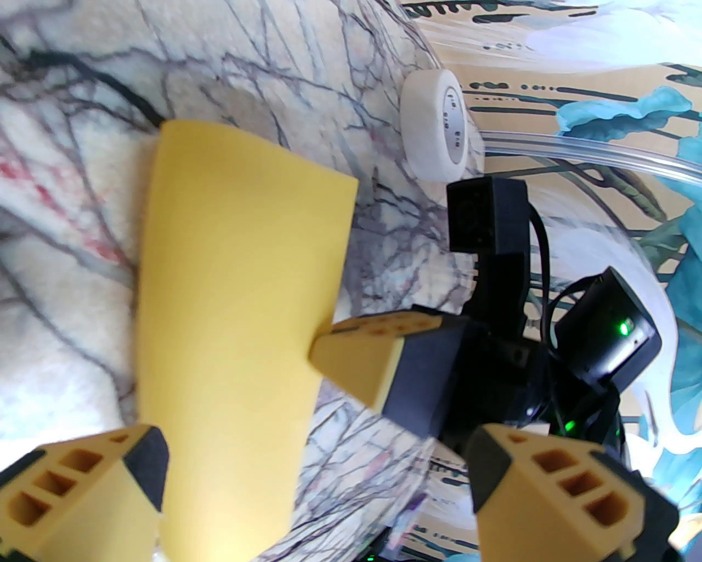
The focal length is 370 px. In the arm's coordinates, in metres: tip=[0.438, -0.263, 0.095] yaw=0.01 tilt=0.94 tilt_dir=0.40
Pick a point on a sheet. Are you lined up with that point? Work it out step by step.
Sheet: pixel (230, 308)
Where the gripper would land, going straight down: (172, 374)
Offset right in the picture ≈ 0.022 m
Offset up in the picture ≈ 0.024 m
Picture right, in the arm's axes = (cos(yaw), sin(yaw)) = (cos(0.01), sin(0.01)) = (1.000, 0.010)
Picture up, in the arm's axes = (-sin(yaw), cos(yaw)) = (-0.010, 1.000)
Move = offset right · picture right + offset up · picture up = 0.022 · (1.000, 0.010) + 0.024 · (-0.010, 1.000) = (0.022, 0.024) m
Target = tip + move = (0.438, -0.263) + (0.022, 0.024) = (0.460, -0.239) m
Length of the move = √(0.022² + 0.024²) = 0.033 m
Lined up (within 0.02 m)? 0.033 ≥ 0.02, so no
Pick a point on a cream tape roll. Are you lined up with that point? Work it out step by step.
Cream tape roll: pixel (436, 129)
Where the gripper would land, going straight down: (172, 374)
Offset right in the picture ≈ 0.241 m
Offset up in the picture ≈ 0.135 m
Picture right, in the arm's axes = (cos(yaw), sin(yaw)) = (cos(0.01), sin(0.01)) = (1.000, 0.010)
Picture up, in the arm's axes = (-sin(yaw), cos(yaw)) = (-0.010, 1.000)
Move = offset right · picture right + offset up · picture up = 0.241 · (1.000, 0.010) + 0.135 · (-0.010, 1.000) = (0.240, 0.137) m
Target = tip + move = (0.438, -0.263) + (0.240, 0.137) = (0.678, -0.126) m
Length of the move = √(0.240² + 0.137²) = 0.276 m
Lined up (within 0.02 m)? 0.276 ≥ 0.02, so no
